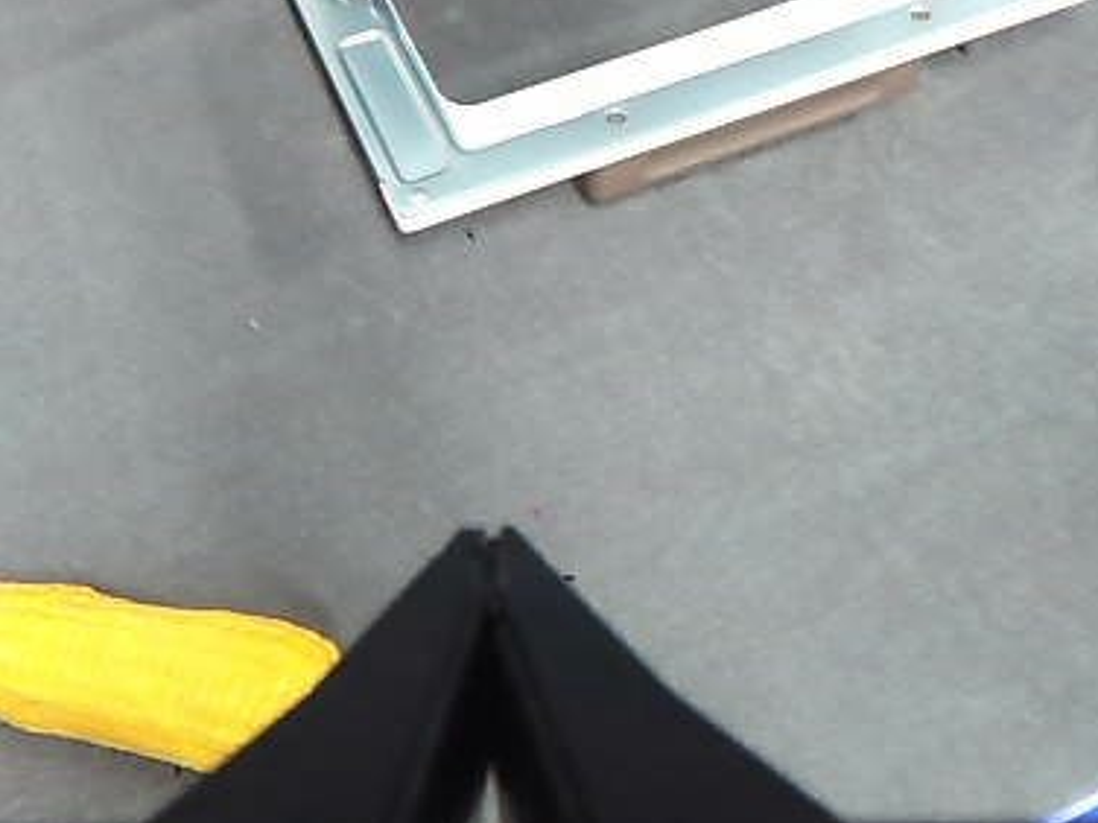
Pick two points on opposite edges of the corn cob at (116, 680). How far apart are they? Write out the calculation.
Actual span: about 4.1 cm
Endpoints: (106, 747), (130, 600)
Apparent span = sqrt((130 - 106)^2 + (747 - 600)^2) = 149 px
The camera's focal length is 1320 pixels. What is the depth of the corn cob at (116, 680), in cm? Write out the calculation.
Distance from the camera = focal length * actual span / apparent span = 1320 * 4.1 / 149 = 36.3 cm
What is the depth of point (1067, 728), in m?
0.402
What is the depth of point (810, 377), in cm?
45.9
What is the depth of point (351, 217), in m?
0.496
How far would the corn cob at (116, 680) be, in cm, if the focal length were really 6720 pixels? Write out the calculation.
Distance from the camera = focal length * actual span / apparent span = 6720 * 4.1 / 149 = 184.9 cm
